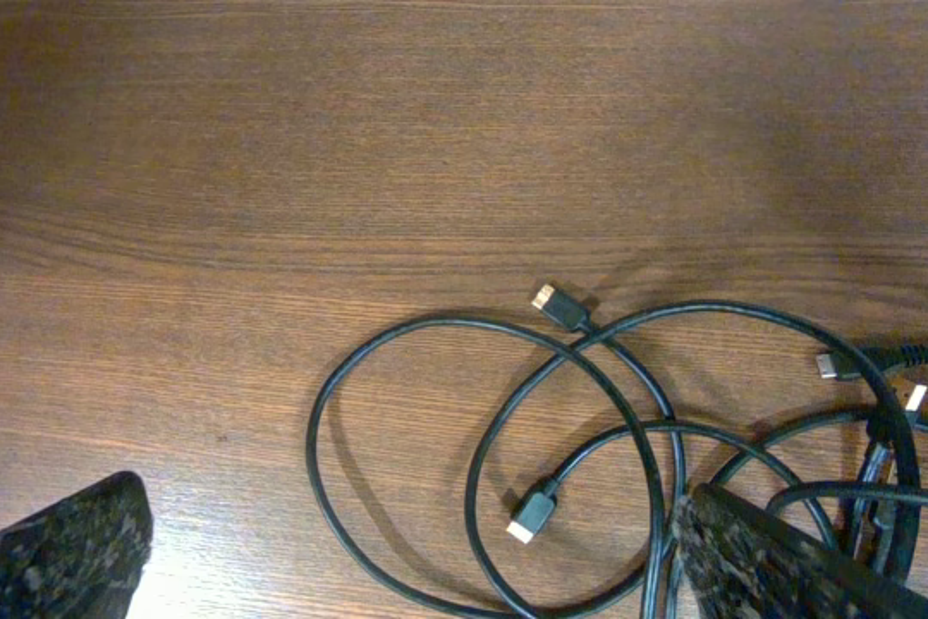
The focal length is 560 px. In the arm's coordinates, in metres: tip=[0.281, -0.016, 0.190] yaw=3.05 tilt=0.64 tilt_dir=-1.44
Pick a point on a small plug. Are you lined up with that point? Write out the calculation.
Small plug: pixel (554, 301)
Going straight down, the gripper lands at: (487, 440)
Error right in the image ≈ 0.035 m
Error up in the image ≈ 0.070 m
Image right, in the arm's axes = (cos(yaw), sin(yaw)) = (cos(3.05), sin(3.05)) = (-0.996, 0.091)
Image up, in the arm's axes = (-sin(yaw), cos(yaw)) = (-0.091, -0.996)
Move = error right × image right + error up × image up = 0.035 × (-0.996, 0.091) + 0.070 × (-0.091, -0.996) = (-0.041, -0.067) m
Target = tip + move = (0.281, -0.016) + (-0.041, -0.067) = (0.240, -0.083) m
Length of the move = √((-0.041)² + (-0.067)²) = 0.079 m
Lined up (within 0.02 m)? 0.079 ≥ 0.02, so no
